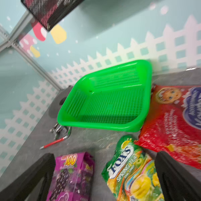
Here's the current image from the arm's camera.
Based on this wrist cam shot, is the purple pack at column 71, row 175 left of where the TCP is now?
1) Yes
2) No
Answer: 1)
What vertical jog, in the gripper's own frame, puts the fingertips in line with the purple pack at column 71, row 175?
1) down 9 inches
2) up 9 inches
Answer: 1)
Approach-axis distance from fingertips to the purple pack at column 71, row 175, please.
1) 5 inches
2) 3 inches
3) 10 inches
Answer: 1)
